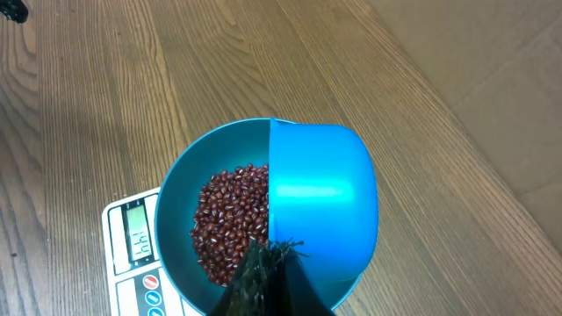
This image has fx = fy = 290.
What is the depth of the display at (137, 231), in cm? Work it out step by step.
Physical size ≈ 5.0 cm
Opposite edges: (134, 208), (141, 257)
Apparent size = √((141 - 134)² + (257 - 208)²) = 49 px
Depth = focal length × physical size / apparent size = 290 × 5.0 / 49 = 29.6 cm
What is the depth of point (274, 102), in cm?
39.6
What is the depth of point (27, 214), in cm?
29.5
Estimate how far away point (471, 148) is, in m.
0.396
